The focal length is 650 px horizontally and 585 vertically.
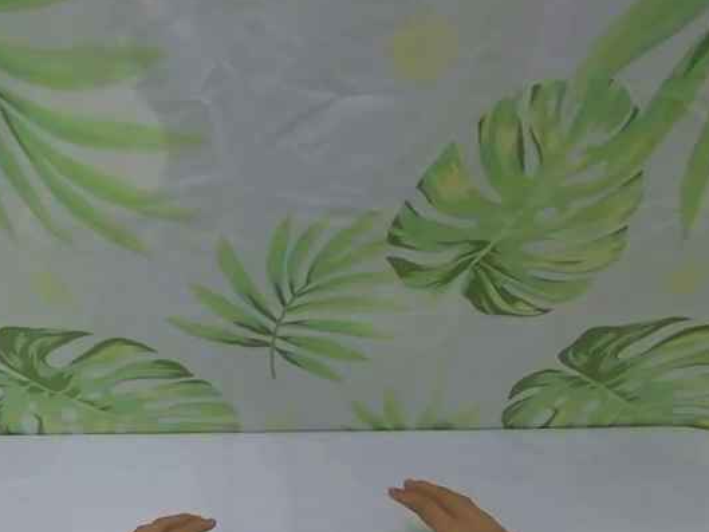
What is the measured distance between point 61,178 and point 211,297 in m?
0.18

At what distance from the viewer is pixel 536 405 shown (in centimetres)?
78.5

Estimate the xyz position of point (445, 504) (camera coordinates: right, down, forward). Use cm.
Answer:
(7.8, 23.1, 55.5)

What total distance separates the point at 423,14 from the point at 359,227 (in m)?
0.19

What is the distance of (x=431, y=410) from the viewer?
0.78 m

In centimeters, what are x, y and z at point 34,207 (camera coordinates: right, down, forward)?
(-28.8, -6.0, 56.3)

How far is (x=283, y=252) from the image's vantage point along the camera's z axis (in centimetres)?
59.9

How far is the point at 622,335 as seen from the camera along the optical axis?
2.363 ft

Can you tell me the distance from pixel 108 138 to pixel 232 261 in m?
0.16

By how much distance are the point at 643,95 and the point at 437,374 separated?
1.183ft

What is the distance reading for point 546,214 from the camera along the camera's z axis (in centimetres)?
62.0

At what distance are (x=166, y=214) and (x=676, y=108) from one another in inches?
16.64

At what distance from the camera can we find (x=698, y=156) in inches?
23.28

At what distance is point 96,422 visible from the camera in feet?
2.40

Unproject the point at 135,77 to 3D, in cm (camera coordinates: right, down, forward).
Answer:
(-16.6, -15.7, 49.3)

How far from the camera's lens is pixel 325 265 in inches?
24.29

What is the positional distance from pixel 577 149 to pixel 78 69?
0.41 meters

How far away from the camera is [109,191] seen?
553 mm
